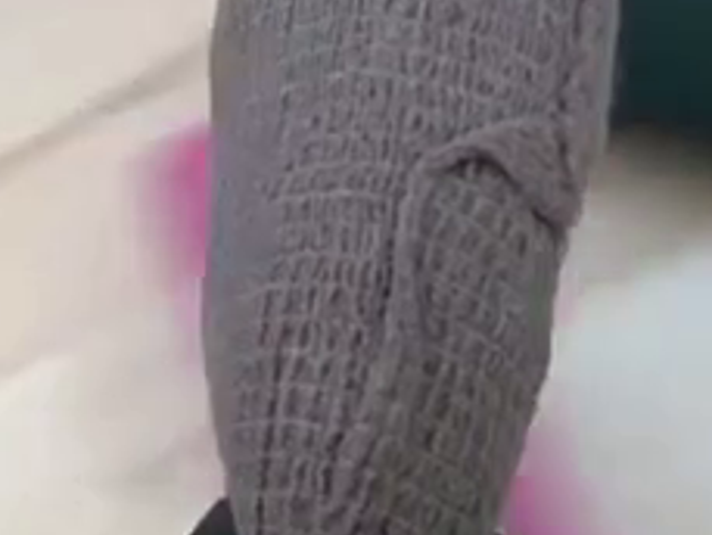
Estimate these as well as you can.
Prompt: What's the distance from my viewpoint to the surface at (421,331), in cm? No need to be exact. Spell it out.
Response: eight centimetres

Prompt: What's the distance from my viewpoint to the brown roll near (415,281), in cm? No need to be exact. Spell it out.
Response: eight centimetres

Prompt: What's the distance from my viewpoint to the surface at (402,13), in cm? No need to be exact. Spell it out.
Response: nine centimetres

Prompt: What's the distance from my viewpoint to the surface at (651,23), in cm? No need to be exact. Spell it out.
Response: twenty-one centimetres

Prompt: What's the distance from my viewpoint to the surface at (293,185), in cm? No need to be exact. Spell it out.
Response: nine centimetres

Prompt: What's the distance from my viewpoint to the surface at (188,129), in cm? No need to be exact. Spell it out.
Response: twenty-three centimetres

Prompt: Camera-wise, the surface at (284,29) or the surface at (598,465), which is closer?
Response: the surface at (284,29)

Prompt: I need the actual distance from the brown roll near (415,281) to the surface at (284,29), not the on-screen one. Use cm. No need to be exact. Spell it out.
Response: three centimetres

